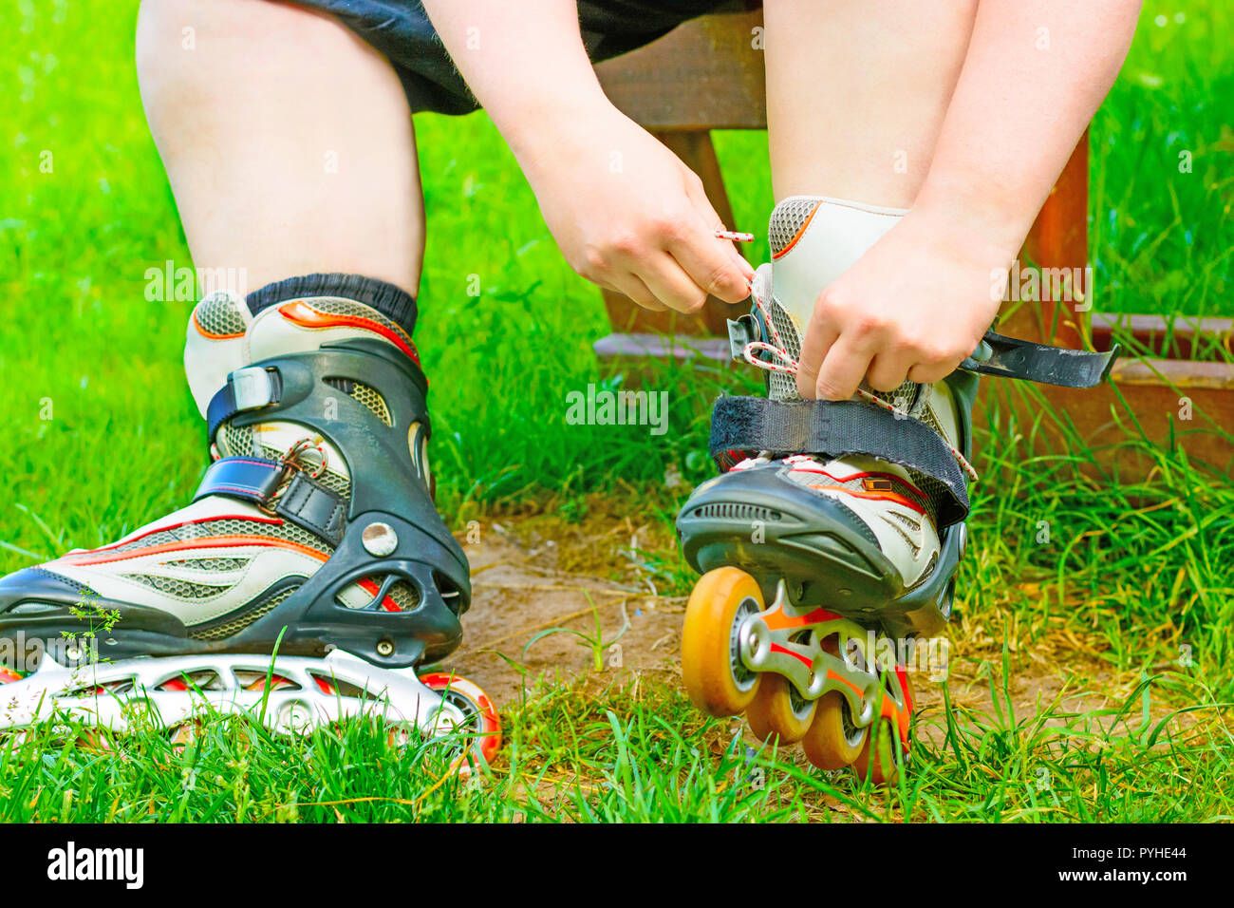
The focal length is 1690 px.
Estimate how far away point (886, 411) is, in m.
1.00
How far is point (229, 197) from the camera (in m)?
1.17
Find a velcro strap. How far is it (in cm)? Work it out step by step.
Location: (839, 439)
Edges: (716, 409), (962, 473)
Size in the image = √((962 - 716)² + (473 - 409)²) = 254 px
Actual size ≈ 15.3 cm
Depth = focal length × actual size / size in the image = 1690 × 15.3 / 254 = 101.8 cm
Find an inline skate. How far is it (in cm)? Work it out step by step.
Location: (834, 518)
Edges: (810, 760), (874, 212)
Size in the image = √((874 - 810)² + (760 - 212)²) = 552 px
Actual size ≈ 32.7 cm
Depth = focal length × actual size / size in the image = 1690 × 32.7 / 552 = 100.1 cm
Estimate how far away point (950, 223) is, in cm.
94.6
